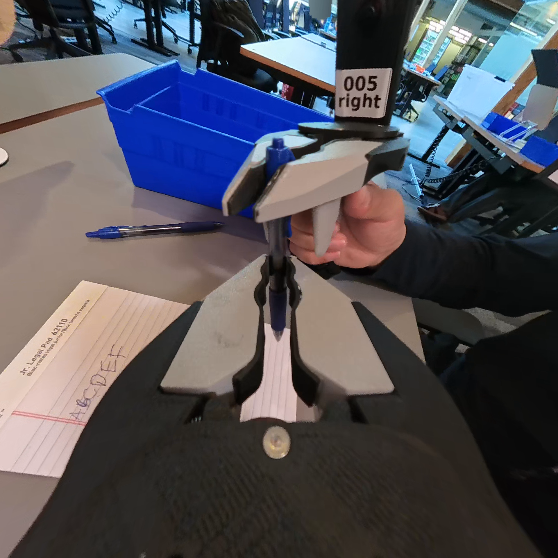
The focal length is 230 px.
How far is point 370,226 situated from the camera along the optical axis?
0.191 m

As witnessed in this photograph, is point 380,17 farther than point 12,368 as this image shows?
No

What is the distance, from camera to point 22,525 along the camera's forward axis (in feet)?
0.399

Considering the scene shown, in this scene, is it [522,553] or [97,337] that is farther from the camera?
[97,337]

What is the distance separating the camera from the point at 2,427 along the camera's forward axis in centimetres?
14.1

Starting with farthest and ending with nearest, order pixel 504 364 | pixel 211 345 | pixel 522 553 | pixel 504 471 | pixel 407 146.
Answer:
pixel 504 364, pixel 504 471, pixel 407 146, pixel 211 345, pixel 522 553

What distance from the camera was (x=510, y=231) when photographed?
1973mm

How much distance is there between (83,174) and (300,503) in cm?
39.8

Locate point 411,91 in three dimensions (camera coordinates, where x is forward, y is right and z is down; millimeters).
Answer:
(4697, 2656, -3758)

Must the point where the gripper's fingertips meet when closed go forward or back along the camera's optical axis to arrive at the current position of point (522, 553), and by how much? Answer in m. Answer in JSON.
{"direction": "back", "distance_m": 0.113}

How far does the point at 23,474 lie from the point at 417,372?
0.212 meters

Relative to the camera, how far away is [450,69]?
471.4 centimetres

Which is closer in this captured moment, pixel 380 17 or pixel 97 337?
pixel 380 17

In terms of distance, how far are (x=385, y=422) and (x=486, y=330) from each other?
2.040 metres

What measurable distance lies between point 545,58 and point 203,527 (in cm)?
272.6

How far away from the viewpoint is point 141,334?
196 millimetres

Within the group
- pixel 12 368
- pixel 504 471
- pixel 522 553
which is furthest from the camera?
pixel 504 471

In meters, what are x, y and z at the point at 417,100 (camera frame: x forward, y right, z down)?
(4.871, 2.875, -3.716)

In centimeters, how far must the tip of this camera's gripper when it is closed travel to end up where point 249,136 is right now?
36.4

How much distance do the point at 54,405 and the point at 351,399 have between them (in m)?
0.196

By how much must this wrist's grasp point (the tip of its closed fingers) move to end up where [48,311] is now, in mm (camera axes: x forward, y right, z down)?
(35, -185, 41)

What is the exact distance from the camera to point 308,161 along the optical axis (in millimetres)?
98

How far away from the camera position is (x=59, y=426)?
147 mm

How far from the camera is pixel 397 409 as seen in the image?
6.0 cm

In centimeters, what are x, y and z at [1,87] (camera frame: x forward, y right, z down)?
(36.8, -43.6, -30.0)

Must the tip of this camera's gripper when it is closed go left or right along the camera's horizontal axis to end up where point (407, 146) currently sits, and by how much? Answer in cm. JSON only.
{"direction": "right", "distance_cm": 7.1}

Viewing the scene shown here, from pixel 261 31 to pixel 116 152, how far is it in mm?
2228
